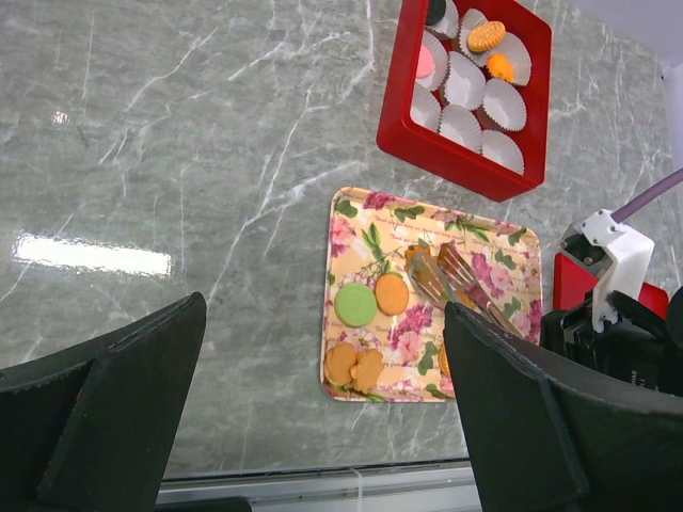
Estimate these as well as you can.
### Along the viewing direction, how far away is the red box at x=449, y=165 (centimetres)? Tell me briefly.
Maybe 47.8 cm.

### distance camera pixel x=33, y=67
Answer in centimetres. Tell me briefly.
Pixel x=33, y=67 sits about 34.5 cm away.

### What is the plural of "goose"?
Geese

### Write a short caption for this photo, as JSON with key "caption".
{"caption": "A gripper above a tray of treats and a box of paper cups"}

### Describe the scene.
A grey marbled surface holds a flower-patterned tray with round treats and utensils on it. Above it is a red box with white paper cups, some of them filled. Dark gripper fingers reach in from the bottom, and another device with a purple rod is at the right.

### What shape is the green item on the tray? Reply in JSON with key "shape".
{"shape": "round"}

